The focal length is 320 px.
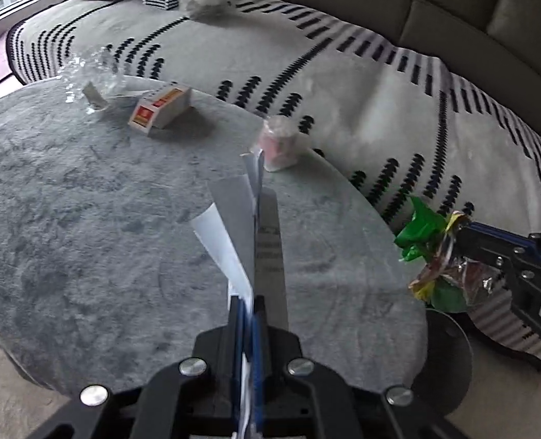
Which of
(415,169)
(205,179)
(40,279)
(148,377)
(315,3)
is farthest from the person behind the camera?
(315,3)

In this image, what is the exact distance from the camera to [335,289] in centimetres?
39.2

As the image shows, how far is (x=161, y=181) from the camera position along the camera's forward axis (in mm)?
443

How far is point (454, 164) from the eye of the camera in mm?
585

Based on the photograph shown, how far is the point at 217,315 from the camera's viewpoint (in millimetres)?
347

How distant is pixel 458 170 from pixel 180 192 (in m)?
0.55

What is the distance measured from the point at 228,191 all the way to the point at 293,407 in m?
0.10

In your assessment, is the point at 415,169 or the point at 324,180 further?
the point at 415,169

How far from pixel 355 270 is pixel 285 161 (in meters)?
0.20

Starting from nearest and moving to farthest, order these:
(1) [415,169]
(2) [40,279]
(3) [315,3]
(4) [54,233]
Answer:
(2) [40,279]
(4) [54,233]
(1) [415,169]
(3) [315,3]

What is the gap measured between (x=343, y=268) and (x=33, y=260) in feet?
1.37

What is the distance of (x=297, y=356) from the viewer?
0.288 ft

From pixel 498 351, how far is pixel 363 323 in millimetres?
795

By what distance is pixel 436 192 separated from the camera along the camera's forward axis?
0.57 m

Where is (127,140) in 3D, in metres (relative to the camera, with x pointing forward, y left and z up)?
(0.479, 0.237, 0.134)

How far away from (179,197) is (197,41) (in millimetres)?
484

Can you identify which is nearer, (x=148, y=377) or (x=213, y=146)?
(x=148, y=377)

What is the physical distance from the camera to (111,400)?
0.202 ft

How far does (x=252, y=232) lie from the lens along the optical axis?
134 millimetres

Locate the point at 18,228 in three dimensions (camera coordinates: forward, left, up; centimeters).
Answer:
(34.8, 36.0, -1.0)

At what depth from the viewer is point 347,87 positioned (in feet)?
2.22

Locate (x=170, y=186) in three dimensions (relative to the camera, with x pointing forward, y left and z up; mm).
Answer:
(440, 144, 49)
